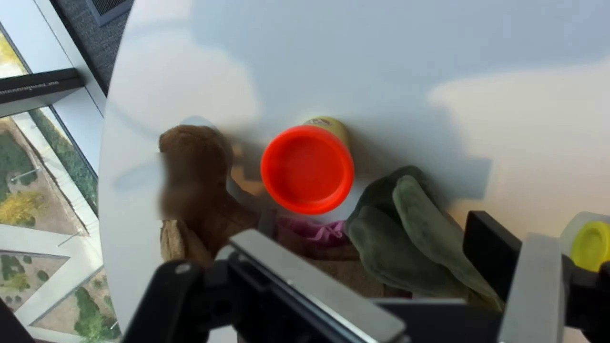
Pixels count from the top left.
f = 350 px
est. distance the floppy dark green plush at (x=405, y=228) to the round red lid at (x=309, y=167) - 6.0 centimetres
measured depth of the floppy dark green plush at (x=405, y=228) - 17.7 centimetres
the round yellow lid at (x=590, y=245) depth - 20.7 centimetres
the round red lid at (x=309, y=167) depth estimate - 19.5 centimetres
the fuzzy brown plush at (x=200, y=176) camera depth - 22.3 centimetres
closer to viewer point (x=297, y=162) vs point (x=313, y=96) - point (x=297, y=162)
